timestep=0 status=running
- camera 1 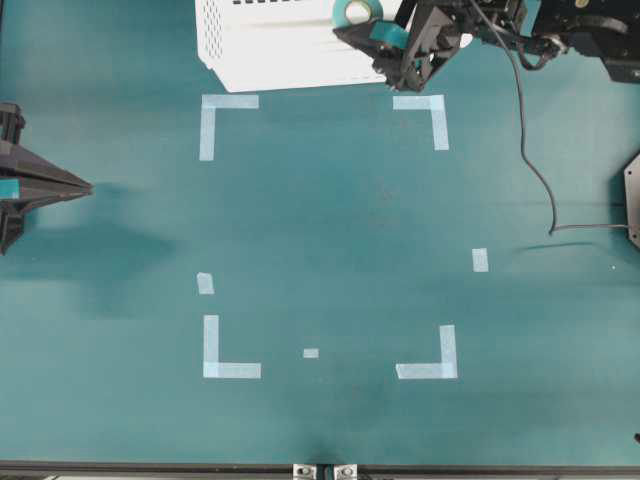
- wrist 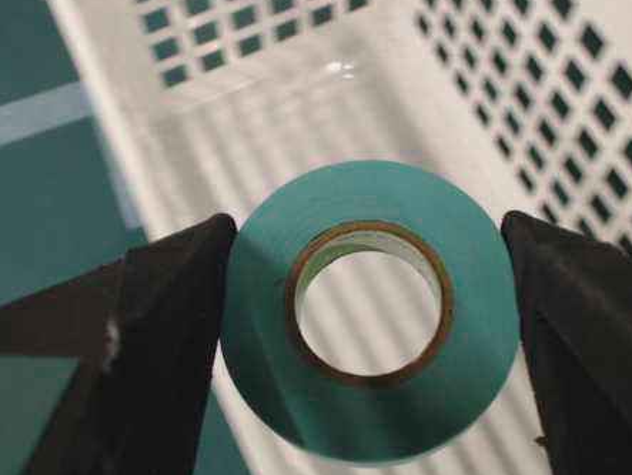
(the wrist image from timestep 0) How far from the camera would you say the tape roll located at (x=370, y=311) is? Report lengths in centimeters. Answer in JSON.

{"value_cm": 33.1}

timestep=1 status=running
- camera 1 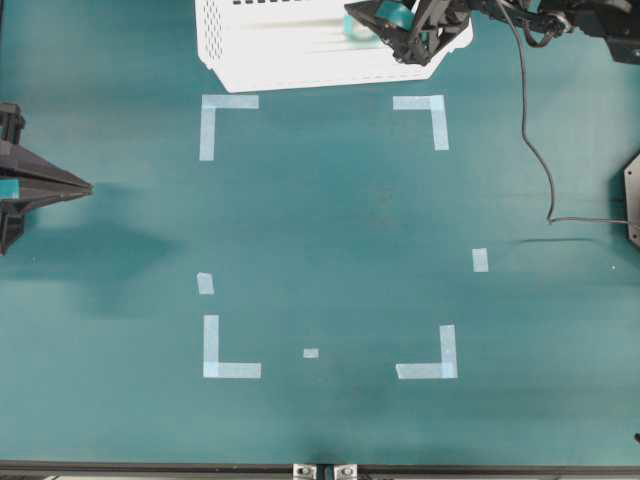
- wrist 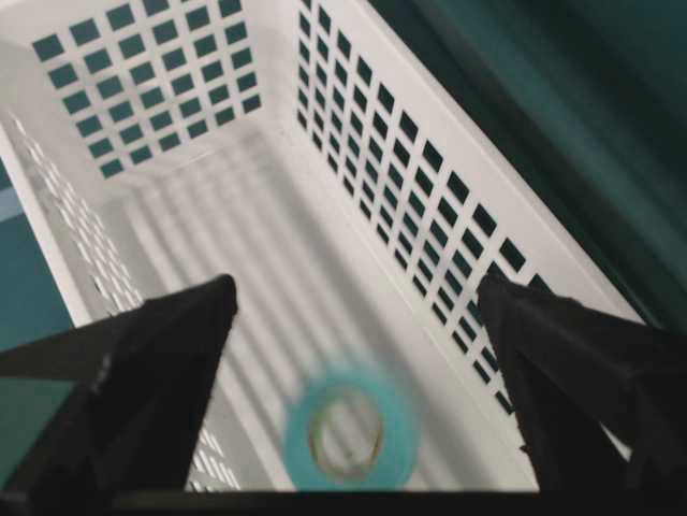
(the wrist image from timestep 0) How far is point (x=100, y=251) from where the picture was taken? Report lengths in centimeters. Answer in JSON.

{"value_cm": 34.8}

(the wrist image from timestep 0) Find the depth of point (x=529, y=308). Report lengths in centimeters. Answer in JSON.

{"value_cm": 14.1}

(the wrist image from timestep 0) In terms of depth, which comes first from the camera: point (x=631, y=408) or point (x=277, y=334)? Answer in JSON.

{"value": "point (x=631, y=408)"}

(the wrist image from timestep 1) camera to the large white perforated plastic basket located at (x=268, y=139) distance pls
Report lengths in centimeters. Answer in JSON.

{"value_cm": 37.7}

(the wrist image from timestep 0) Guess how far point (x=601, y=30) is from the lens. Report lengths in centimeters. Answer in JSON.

{"value_cm": 25.1}

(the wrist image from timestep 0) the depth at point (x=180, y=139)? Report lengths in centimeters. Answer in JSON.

{"value_cm": 36.3}

